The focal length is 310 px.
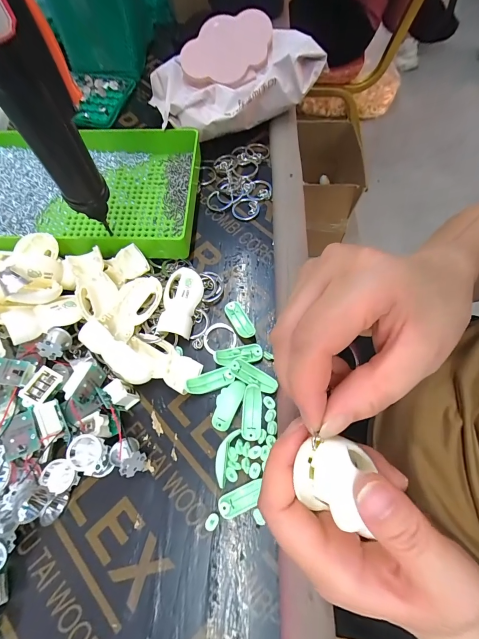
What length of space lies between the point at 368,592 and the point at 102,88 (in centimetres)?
55.7

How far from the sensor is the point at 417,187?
1.23m

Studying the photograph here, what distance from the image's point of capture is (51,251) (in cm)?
27.5

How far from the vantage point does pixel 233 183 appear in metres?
0.35

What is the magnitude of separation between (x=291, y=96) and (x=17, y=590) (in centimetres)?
50.1

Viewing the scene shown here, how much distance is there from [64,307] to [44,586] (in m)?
0.20

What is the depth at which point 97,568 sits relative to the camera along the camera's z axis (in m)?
0.21

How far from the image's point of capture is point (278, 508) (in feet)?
0.44

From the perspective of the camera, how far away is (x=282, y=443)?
0.473ft

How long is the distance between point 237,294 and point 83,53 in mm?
407

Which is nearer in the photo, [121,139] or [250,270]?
[250,270]

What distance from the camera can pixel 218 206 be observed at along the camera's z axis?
1.118 feet

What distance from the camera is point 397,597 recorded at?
0.12m

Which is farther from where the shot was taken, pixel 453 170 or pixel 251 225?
pixel 453 170

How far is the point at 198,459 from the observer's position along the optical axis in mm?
242

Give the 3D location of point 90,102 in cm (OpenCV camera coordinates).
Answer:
(-19.4, -28.3, 40.8)

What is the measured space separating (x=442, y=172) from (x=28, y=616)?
5.237 feet

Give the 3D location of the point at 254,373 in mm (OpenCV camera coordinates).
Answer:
(13, 45, 260)

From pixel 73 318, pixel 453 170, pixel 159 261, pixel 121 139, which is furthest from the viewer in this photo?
pixel 453 170

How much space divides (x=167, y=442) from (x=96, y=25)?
0.50 meters

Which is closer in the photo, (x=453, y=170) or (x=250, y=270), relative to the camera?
(x=250, y=270)

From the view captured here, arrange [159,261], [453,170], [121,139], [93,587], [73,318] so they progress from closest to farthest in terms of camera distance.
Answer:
[93,587] → [73,318] → [159,261] → [121,139] → [453,170]

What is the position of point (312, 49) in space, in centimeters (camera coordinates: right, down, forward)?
(7.7, -28.4, 32.8)
